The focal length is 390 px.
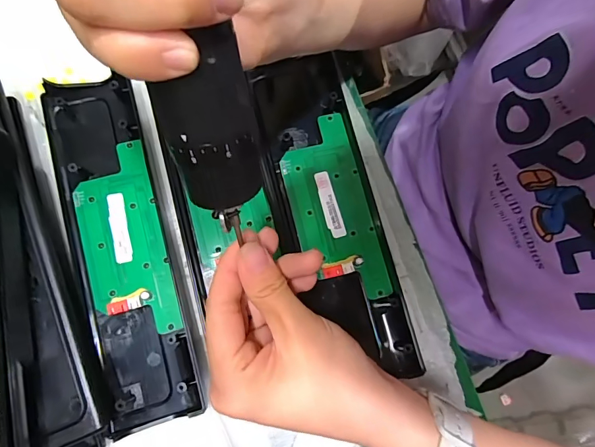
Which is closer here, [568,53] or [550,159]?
[568,53]

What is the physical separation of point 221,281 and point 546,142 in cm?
20.3

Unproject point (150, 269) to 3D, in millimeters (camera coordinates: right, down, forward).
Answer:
(-100, 32, 271)

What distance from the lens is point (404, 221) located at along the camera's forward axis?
29.6 centimetres

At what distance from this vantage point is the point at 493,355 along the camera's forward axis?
432 mm

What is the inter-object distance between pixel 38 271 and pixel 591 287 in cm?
33.5

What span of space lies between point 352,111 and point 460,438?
234 mm

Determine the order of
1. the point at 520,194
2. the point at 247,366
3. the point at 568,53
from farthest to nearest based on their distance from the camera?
1. the point at 520,194
2. the point at 568,53
3. the point at 247,366

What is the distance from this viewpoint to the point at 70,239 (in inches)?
11.31

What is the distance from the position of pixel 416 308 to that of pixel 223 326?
0.15m

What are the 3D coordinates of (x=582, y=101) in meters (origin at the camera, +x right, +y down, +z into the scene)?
(0.151, -0.064, 0.207)

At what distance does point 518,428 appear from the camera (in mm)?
981

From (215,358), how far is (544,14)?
0.26 m

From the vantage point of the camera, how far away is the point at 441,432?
0.19 meters

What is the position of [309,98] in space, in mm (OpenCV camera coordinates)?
(9, -95, 304)

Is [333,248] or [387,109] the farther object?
[387,109]

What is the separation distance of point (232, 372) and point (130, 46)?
5.37 inches

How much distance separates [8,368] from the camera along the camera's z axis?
215 mm

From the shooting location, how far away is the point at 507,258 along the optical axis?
11.12 inches

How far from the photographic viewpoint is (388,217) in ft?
0.97

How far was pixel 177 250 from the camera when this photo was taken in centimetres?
28.3

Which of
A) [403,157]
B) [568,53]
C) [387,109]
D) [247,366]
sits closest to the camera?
[247,366]

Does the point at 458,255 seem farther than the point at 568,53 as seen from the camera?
Yes
